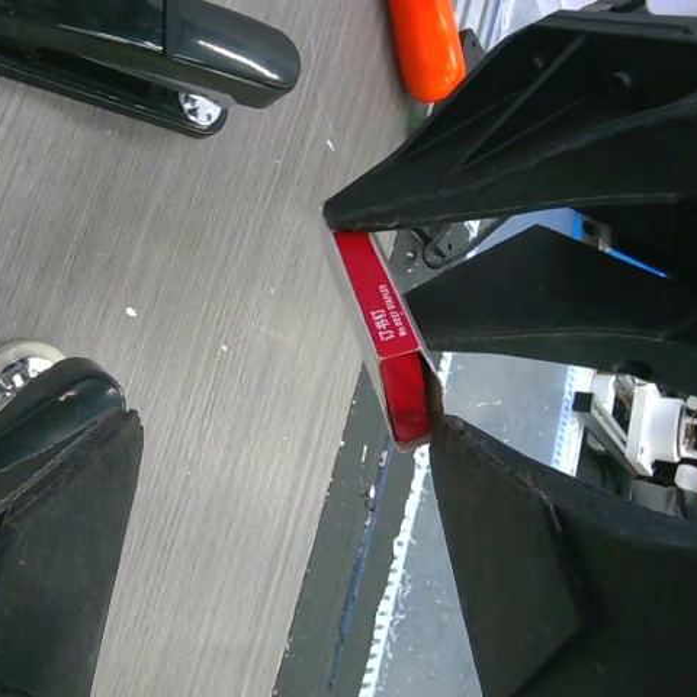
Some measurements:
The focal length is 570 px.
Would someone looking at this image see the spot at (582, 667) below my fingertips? yes
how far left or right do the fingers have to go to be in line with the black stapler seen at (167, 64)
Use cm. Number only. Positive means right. -4.5
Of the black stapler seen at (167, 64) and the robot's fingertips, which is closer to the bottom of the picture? the robot's fingertips
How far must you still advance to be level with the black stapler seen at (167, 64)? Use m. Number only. 0.146
